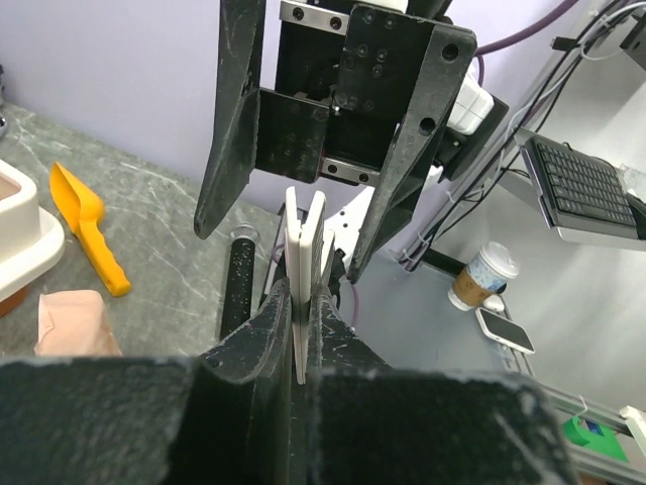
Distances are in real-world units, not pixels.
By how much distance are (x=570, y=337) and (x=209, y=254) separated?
109.0cm

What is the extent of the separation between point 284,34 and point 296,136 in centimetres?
5.3

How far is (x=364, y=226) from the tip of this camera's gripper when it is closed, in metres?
0.046

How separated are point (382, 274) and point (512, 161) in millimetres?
326

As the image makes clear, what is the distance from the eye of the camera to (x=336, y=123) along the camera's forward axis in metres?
0.232

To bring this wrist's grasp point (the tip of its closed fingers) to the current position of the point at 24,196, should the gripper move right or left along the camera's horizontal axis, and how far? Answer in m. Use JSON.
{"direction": "left", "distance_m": 0.266}

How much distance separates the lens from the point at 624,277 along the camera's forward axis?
1.026 meters

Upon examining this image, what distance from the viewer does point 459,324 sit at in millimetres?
813

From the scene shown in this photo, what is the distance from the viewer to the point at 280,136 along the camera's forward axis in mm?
231

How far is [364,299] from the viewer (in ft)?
2.411

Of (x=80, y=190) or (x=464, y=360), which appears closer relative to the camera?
(x=80, y=190)

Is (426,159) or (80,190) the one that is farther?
(80,190)

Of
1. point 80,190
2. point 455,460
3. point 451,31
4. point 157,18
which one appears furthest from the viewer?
point 157,18

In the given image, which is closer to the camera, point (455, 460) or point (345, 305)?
point (455, 460)

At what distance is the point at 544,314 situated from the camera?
1106 millimetres

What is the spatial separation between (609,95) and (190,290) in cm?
78.9

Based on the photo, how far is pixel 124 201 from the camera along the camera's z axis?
64.6 cm

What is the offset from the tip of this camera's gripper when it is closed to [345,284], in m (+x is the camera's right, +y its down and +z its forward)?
(0.051, 0.056, 0.590)

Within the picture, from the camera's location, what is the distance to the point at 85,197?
0.541 meters

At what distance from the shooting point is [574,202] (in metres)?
0.599

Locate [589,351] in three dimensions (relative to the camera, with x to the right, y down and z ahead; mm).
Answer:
(820, 323, 1194)

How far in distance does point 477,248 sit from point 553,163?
0.394 m

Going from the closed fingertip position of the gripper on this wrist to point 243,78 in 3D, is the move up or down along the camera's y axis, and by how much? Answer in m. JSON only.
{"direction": "up", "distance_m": 0.097}

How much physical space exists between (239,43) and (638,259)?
117.4 centimetres

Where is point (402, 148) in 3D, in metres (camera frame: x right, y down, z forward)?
(0.037, -0.045, 0.182)

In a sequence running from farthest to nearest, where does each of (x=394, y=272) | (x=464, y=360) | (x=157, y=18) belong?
(x=394, y=272) > (x=464, y=360) > (x=157, y=18)

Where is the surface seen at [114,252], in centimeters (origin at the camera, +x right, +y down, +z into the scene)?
(-29.8, 1.0, 56.6)
